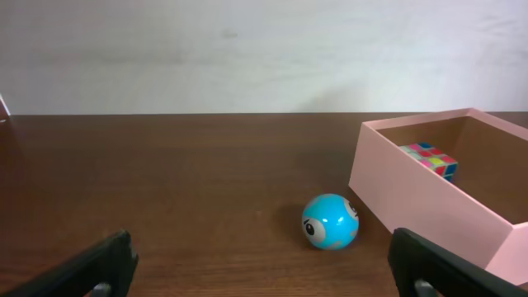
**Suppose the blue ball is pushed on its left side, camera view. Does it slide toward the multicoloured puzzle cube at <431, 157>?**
Yes

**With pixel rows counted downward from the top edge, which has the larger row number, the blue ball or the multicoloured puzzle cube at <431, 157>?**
The blue ball

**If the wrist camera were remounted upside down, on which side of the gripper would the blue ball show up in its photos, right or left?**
Left

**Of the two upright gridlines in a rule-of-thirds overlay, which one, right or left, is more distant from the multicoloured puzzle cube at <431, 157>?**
Left

